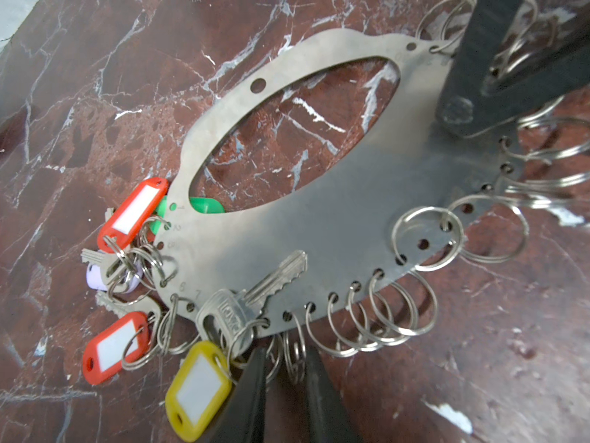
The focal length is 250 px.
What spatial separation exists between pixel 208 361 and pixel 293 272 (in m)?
0.047

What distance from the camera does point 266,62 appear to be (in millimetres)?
146

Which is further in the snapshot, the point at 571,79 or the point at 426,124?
the point at 426,124

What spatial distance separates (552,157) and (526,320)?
0.054m

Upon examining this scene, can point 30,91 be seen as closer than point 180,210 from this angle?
No

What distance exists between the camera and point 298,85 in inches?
5.30

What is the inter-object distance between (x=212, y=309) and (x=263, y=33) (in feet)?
0.502

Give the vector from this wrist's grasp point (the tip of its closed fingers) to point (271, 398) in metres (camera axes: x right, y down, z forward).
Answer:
(-0.005, 0.016, 0.006)

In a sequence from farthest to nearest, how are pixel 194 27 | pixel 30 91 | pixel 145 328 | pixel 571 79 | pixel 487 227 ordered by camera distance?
pixel 30 91, pixel 194 27, pixel 145 328, pixel 487 227, pixel 571 79

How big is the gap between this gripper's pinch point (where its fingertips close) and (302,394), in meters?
0.015

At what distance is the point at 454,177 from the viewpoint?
95 millimetres

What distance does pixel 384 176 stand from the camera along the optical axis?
104mm

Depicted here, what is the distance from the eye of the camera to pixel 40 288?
0.529ft

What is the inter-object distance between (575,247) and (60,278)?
25.7cm

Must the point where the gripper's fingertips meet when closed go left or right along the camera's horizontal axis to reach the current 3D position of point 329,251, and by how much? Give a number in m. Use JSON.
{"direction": "right", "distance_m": 0.019}

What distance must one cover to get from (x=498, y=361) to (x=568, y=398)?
0.66 inches

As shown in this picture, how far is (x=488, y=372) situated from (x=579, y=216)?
2.20 inches

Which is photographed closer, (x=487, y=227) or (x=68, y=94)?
(x=487, y=227)

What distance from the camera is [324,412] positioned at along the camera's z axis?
0.064m

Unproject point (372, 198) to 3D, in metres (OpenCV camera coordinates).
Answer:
(0.032, -0.009, 0.103)

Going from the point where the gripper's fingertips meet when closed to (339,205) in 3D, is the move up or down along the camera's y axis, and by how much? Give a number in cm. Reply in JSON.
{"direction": "up", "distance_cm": 5.7}

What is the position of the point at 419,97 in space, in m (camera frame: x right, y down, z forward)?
(0.053, -0.050, 0.109)

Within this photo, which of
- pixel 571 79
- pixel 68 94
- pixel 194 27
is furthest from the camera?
pixel 68 94

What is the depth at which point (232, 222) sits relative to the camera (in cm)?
12.1

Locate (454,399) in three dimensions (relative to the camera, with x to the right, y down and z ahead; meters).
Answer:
(0.052, 0.054, 0.083)

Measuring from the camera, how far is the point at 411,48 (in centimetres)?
11.8

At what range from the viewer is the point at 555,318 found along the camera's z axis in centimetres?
8.1
